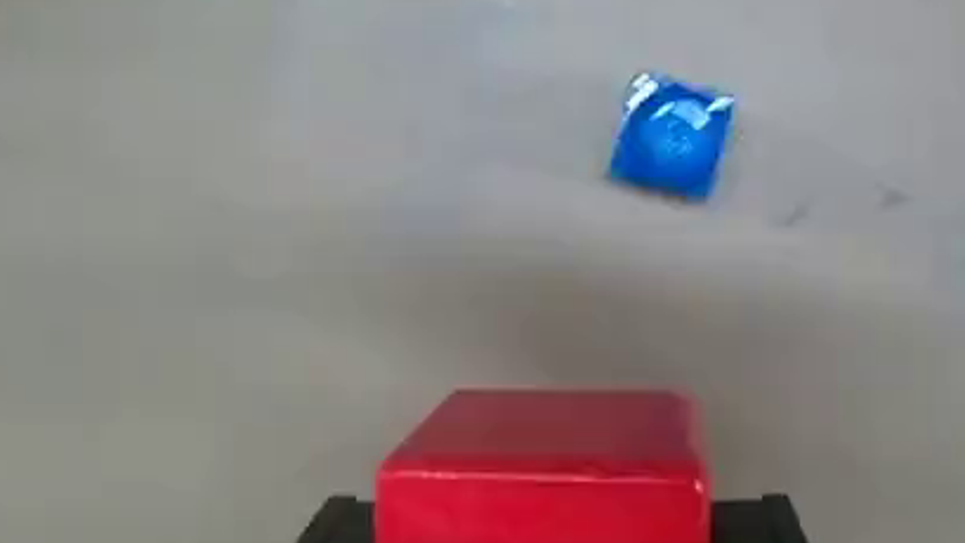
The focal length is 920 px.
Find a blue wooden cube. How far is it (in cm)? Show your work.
Location: (671, 140)
Opposite edges: (658, 189), (684, 83)
Size in pixels = sqrt((684 - 658)**2 + (189 - 83)**2) = 109 px
True size ~ 3.2 cm
Depth = focal length * true size / size in pixels = 920 * 3.2 / 109 = 27.0 cm
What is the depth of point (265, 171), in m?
0.309
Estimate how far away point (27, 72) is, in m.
0.306
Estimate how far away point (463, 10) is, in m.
0.305
